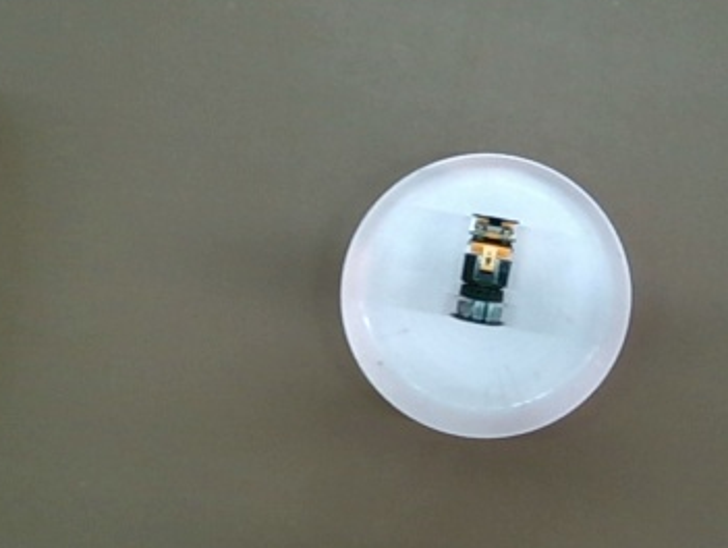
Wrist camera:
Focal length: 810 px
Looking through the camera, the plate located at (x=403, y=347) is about 53.6 cm away.
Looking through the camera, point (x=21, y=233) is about 57.4 cm away.
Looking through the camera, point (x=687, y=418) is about 51.9 cm away.
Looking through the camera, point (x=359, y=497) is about 56.4 cm away.
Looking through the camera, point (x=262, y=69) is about 53.1 cm away.
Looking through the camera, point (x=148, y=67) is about 54.2 cm away.
